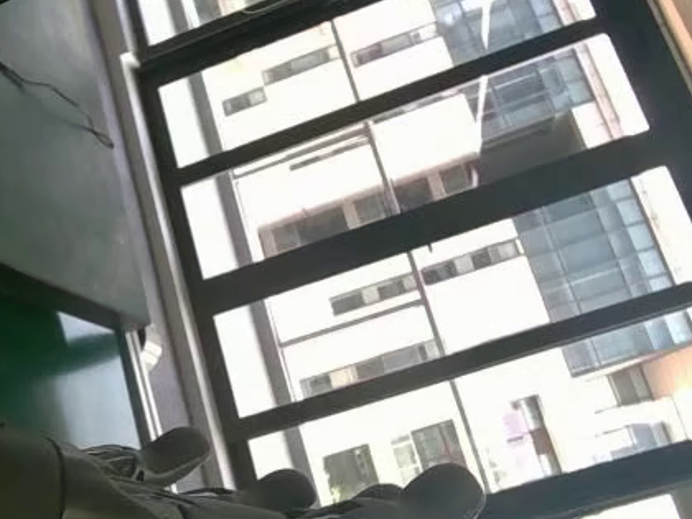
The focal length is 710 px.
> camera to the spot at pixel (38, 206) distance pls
26 in
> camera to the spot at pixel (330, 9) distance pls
151 in
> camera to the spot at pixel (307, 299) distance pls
140 in
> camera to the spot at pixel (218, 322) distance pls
142 in
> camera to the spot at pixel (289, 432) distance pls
134 in
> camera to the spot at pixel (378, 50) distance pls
148 in
